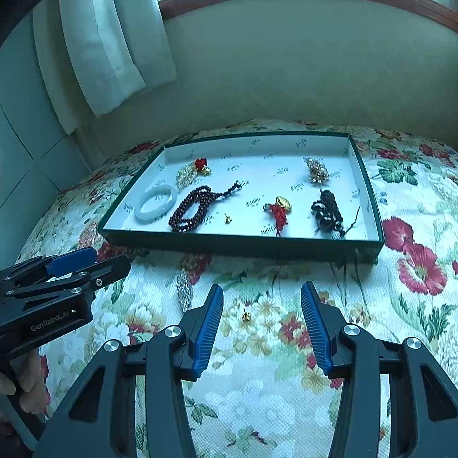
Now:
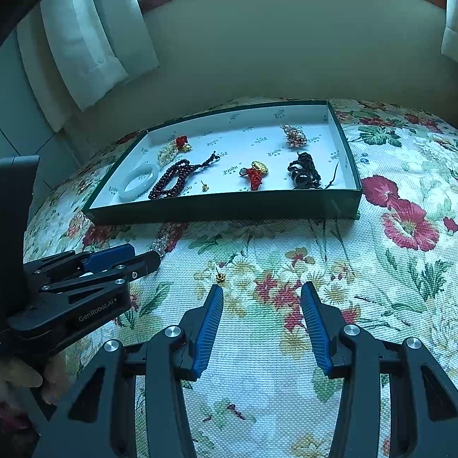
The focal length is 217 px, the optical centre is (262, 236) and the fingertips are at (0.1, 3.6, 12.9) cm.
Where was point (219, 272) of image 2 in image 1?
[245, 311]
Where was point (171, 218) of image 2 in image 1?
[192, 248]
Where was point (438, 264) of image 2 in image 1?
[444, 307]
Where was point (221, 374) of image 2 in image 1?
[246, 405]
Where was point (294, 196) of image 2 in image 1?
[320, 243]
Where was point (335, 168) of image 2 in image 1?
[357, 211]
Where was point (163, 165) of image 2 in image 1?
[181, 188]
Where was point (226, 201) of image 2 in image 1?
[252, 240]
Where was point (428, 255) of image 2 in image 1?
[435, 299]
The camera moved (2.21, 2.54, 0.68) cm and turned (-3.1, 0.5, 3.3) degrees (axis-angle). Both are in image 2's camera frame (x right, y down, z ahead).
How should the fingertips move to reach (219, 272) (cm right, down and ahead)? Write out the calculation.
Same point in image 1: (245, 311)
Lens distortion: small
With the camera's turn undone = (245, 311) rotated by (3.1, -0.5, -3.3) degrees = (247, 299)
Shift in x = 247 - 219 = 28 px
Pixels from centre = 247 - 262 = -15 px
Depth = (focal length · move right - pixels from centre · move ahead) / shift = (217 · 2.21 - (-15) · 0.68) / 28 = (479.57 - (-10.2)) / 28 = 489.77 / 28 = 17.5 cm
Right of the camera ≈ -3.6 cm
Down from the camera ≈ 3.0 cm
From the fingertips = (right, down, depth) - fingertips = (-3.6, 3.0, 17.5) - (0.1, 3.6, 12.9) = (-3.7, -0.6, 4.6) cm
Between the fingers? no
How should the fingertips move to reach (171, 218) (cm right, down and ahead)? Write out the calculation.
Same point in image 1: (192, 248)
Lens distortion: too large to triangulate
Depth by eye ≈ 21.0 cm
Right of the camera ≈ -9.4 cm
Down from the camera ≈ -1.8 cm
From the fingertips = (right, down, depth) - fingertips = (-9.4, -1.8, 21.0) - (0.1, 3.6, 12.9) = (-9.5, -5.4, 8.1) cm
Between the fingers? no
